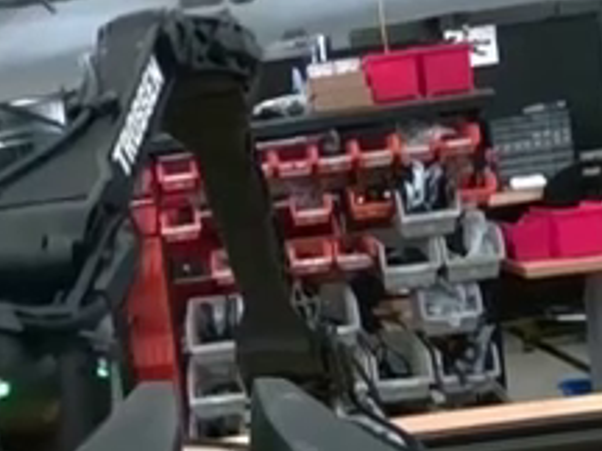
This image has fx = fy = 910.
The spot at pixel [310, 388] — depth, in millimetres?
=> Roughly 762 millimetres
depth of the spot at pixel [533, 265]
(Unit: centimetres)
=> Roughly 229.5 centimetres
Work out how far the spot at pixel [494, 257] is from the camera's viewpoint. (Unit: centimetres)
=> Roughly 223.6 centimetres
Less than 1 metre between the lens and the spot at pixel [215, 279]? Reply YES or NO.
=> NO
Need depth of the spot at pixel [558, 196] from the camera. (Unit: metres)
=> Roughly 2.546 metres
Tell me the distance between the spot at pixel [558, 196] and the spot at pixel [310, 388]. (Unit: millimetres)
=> Roughly 1908 millimetres
